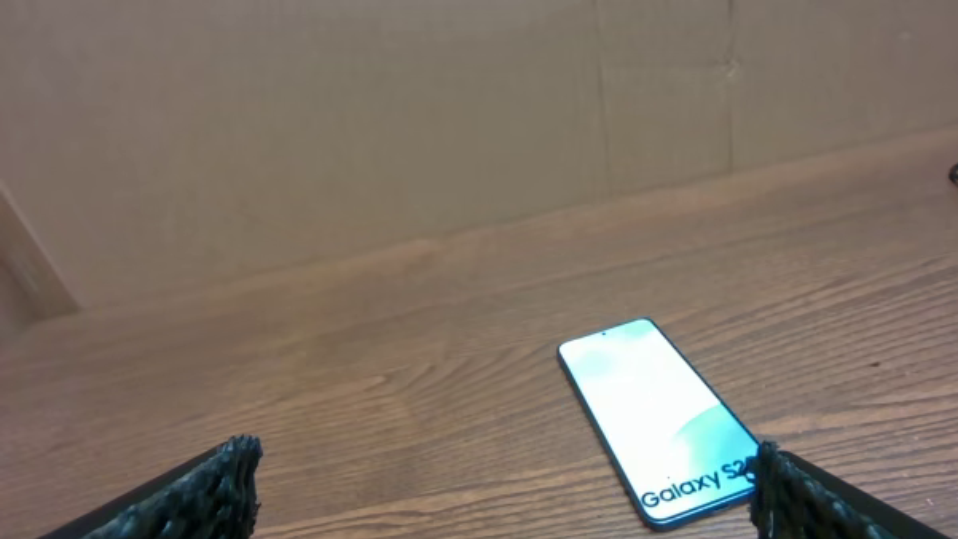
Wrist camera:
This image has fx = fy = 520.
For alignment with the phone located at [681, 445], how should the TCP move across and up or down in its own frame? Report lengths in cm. Right: 9.4 cm, down: 13.1 cm
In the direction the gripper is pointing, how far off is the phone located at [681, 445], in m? About 0.147 m
